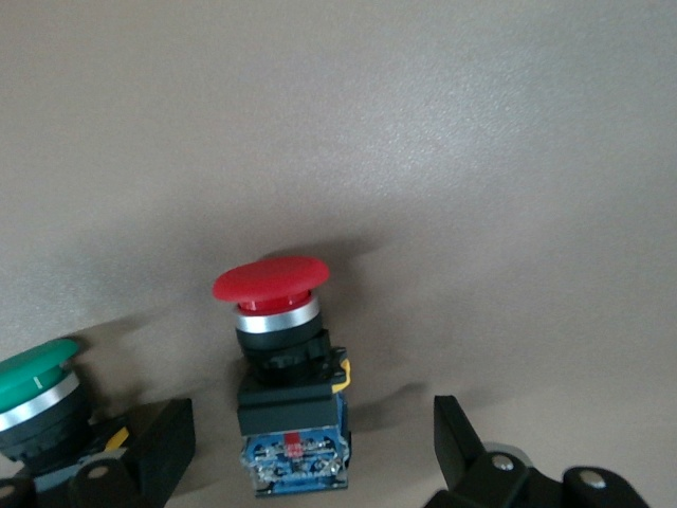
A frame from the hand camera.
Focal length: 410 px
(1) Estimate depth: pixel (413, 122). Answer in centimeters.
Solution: Around 15.6 cm.
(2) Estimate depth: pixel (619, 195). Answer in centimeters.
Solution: Around 15.9 cm.
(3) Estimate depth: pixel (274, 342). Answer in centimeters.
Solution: Around 14.4 cm.
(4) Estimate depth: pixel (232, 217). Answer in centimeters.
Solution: Around 16.2 cm.
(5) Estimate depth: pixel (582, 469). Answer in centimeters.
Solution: Around 10.0 cm.
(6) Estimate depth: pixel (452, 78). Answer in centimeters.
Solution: Around 15.3 cm.
